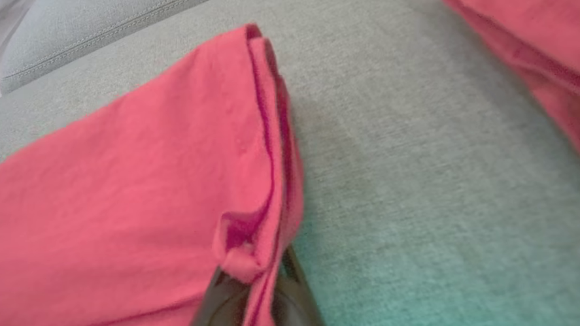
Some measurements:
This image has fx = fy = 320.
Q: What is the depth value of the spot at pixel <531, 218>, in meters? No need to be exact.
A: 0.09 m
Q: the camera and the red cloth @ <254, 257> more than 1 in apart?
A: yes
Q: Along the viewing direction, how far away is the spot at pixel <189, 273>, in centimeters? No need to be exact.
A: 9 cm
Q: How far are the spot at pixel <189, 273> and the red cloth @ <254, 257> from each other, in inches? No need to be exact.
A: 1 in
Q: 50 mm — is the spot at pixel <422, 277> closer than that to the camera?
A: no
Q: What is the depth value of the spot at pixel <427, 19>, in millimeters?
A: 161 mm
